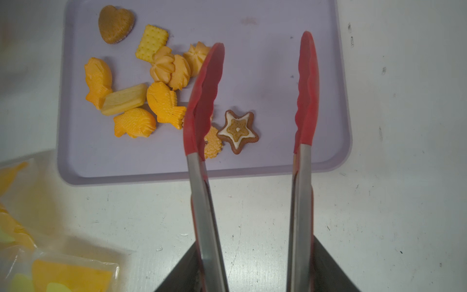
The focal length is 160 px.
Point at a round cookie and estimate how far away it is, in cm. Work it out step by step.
Position in the image: (214, 144)
Endpoints: (213, 157), (214, 127)
Span in pixels = √((214 − 213)² + (157 − 127)²) = 30 px
Actual span ≈ 3.7 cm
Depth = focal length × actual span ÷ span in pixels = 160 × 3.7 ÷ 30 = 19.7 cm
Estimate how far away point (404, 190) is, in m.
0.193
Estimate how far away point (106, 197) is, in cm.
22.2
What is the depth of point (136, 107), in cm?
22.3
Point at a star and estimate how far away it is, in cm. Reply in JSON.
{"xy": [237, 131], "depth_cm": 20.7}
